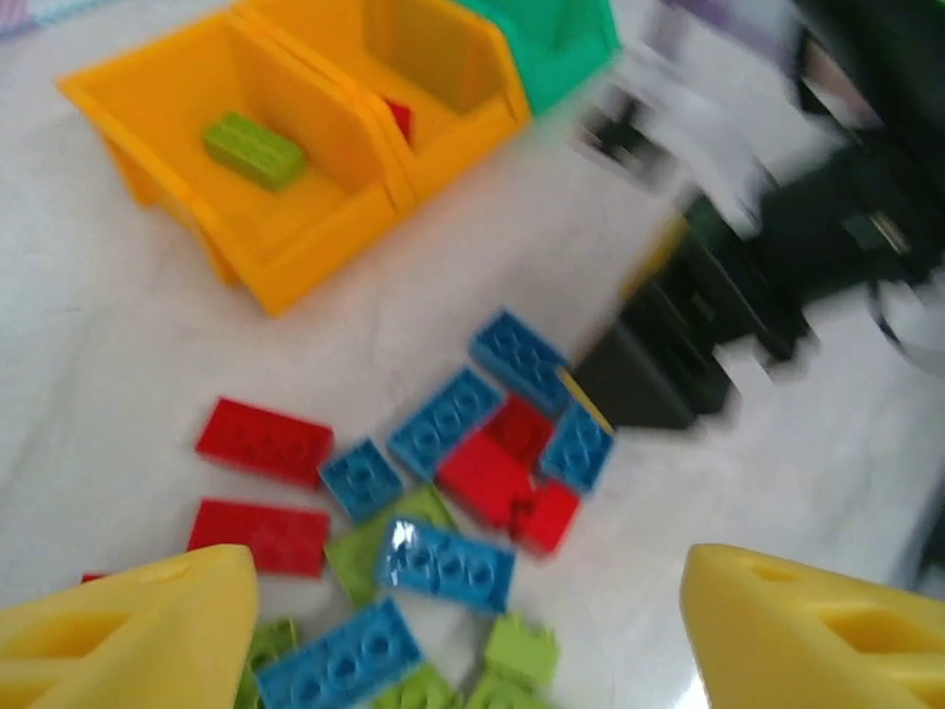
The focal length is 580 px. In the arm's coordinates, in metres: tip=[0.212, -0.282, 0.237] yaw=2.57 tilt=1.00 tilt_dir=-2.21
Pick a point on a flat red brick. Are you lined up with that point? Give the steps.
Flat red brick: at (266, 439)
Going straight down, the gripper lands at: (421, 656)
Offset right in the picture: about -0.083 m
Offset up in the picture: about 0.102 m
Picture right, in the arm's axes = (cos(yaw), sin(yaw)) = (cos(2.57), sin(2.57)) = (-0.841, 0.541)
Picture up, in the arm's axes = (-sin(yaw), cos(yaw)) = (-0.541, -0.841)
Move = offset right * picture right + offset up * picture up = -0.083 * (-0.841, 0.541) + 0.102 * (-0.541, -0.841) = (0.015, -0.131) m
New position = tip + move = (0.212, -0.282) + (0.015, -0.131) = (0.227, -0.413) m
Distance to move = sqrt(0.015^2 + (-0.131)^2) = 0.132 m
Lined up (within 0.02 m)? 0.132 >= 0.02, so no
